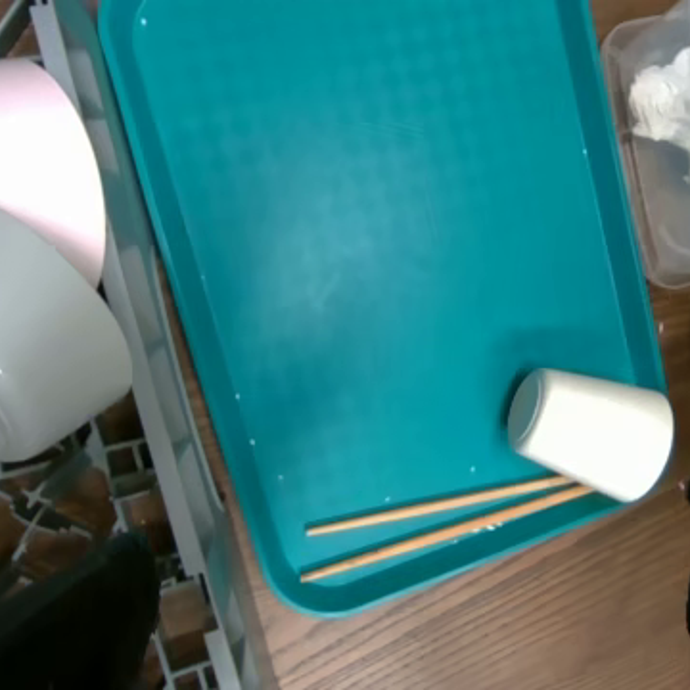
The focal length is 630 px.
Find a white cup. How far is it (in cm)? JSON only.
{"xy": [591, 424], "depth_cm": 38.1}
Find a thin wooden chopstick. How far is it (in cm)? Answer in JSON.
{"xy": [558, 499], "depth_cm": 44.5}
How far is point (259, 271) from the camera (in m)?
0.38
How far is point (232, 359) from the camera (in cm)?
38.1
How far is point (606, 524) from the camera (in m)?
0.47
